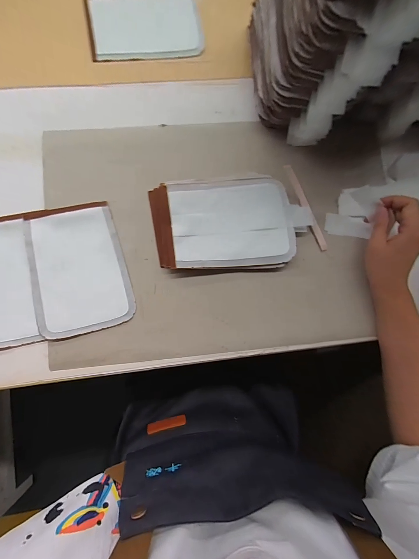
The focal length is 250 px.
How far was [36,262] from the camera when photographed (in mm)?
343

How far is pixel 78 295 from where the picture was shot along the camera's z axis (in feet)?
1.137

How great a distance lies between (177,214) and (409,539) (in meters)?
0.415

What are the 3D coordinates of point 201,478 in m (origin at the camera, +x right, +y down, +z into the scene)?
(-0.010, 0.208, 0.239)

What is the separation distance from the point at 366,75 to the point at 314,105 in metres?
0.058

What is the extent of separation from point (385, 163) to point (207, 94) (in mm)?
312

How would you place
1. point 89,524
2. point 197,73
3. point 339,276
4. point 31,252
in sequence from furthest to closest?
1. point 197,73
2. point 339,276
3. point 31,252
4. point 89,524

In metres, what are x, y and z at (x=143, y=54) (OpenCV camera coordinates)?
(-0.112, -0.361, 0.431)

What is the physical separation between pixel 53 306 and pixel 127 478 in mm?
240

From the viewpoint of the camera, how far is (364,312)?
392 mm

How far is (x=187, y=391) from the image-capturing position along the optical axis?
473 millimetres

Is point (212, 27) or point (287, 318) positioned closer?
point (287, 318)

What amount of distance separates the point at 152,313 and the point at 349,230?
32.5 centimetres

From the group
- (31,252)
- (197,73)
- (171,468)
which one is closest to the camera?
(171,468)

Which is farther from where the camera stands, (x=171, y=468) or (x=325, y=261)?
(x=325, y=261)

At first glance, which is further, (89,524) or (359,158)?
(359,158)

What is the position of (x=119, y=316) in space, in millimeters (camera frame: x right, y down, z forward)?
(-132, 57, 347)

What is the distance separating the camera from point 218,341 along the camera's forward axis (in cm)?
36.1

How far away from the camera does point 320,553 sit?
18.6 cm

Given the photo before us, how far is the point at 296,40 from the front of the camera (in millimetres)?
318

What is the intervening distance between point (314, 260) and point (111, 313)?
0.320 metres

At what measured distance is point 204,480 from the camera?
0.237 metres

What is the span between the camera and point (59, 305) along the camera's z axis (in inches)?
13.33
